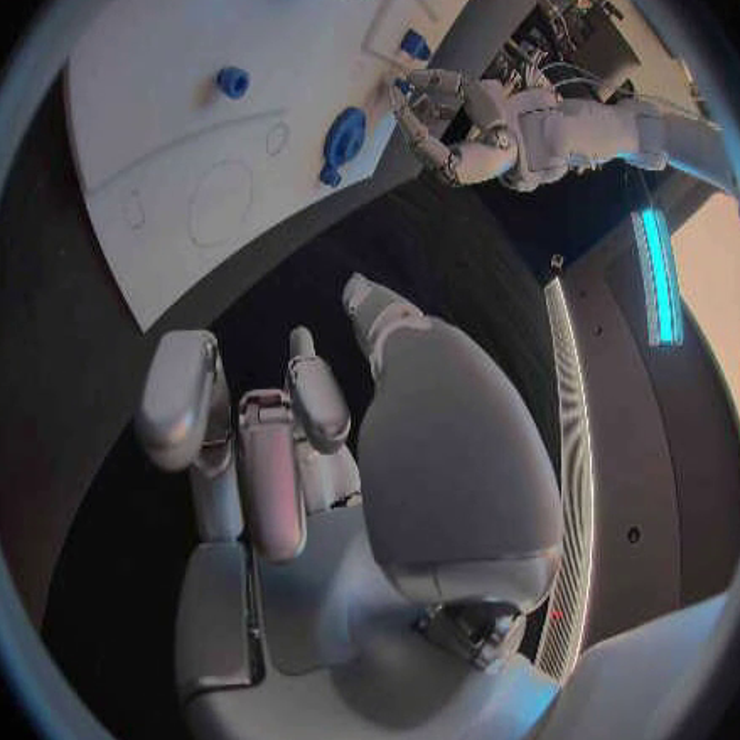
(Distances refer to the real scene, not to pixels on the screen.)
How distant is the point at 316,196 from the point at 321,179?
0.084ft

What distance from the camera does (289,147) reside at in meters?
0.150

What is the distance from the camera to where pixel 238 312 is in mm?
248

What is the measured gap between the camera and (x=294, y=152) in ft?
0.524

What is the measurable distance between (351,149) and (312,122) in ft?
0.213

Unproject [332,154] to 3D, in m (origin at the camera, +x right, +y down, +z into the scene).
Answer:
(-0.038, -0.181, 0.194)

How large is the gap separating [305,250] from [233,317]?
14.6 cm

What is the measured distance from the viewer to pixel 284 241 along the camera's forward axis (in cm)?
28.8

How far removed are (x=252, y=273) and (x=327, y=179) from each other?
5.22 inches

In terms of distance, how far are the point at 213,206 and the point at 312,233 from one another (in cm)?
23.4

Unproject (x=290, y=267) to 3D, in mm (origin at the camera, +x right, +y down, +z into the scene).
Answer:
(-115, -120, 306)

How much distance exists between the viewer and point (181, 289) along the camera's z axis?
139 millimetres

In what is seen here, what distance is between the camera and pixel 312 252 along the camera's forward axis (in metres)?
0.335

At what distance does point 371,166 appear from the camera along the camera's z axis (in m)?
0.319

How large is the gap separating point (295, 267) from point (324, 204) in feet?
0.297

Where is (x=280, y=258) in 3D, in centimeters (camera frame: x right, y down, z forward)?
(-12.9, -12.9, 29.7)

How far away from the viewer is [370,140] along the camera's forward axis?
0.252 meters

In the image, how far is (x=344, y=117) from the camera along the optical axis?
170mm
